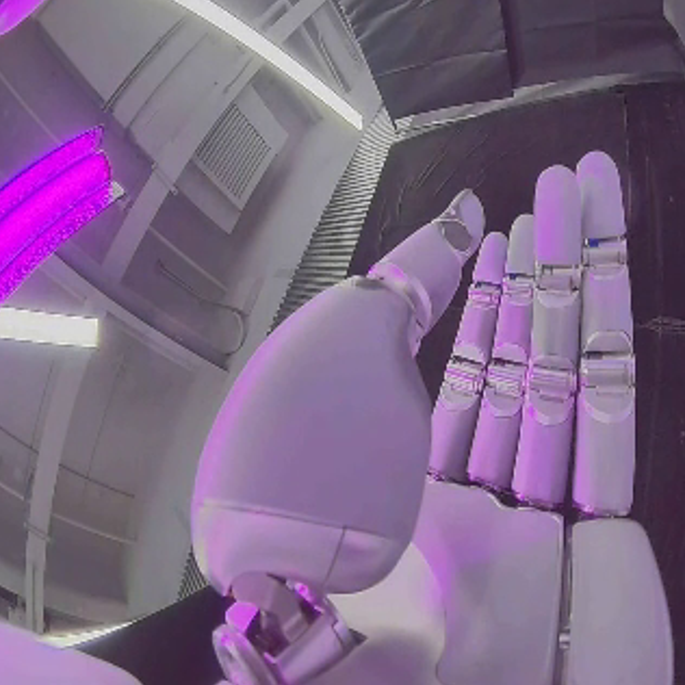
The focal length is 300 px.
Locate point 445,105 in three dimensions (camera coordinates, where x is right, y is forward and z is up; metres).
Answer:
(0.408, 1.037, 0.816)

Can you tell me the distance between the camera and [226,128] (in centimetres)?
148.9

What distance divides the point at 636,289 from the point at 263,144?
187.8 centimetres

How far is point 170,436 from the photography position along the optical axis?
1.440m

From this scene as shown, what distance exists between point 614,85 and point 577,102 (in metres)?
0.169

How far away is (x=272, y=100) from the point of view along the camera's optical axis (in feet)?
5.345

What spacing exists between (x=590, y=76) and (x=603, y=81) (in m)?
0.058

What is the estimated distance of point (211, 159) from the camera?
57.86 inches

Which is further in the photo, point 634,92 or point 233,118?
point 233,118

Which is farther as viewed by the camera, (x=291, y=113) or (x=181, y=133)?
(x=291, y=113)

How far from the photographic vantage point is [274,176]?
169.0cm

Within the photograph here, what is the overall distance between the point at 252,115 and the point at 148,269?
92.0cm

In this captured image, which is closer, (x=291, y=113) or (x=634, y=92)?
(x=634, y=92)

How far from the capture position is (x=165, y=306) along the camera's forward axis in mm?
1422

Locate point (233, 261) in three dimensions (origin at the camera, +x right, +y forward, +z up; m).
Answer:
(-0.622, 1.599, 0.349)

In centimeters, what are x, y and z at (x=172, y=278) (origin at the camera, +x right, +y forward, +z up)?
(-89.9, 142.8, 24.4)

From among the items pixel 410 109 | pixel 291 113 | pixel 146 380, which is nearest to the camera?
pixel 410 109

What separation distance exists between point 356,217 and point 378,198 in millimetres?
113

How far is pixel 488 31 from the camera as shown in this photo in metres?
0.717

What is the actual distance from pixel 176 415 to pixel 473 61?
6.212 ft

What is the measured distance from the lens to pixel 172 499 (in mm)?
1416

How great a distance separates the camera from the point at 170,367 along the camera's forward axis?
1.453m

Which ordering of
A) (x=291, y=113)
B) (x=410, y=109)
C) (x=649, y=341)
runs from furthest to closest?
(x=291, y=113), (x=410, y=109), (x=649, y=341)
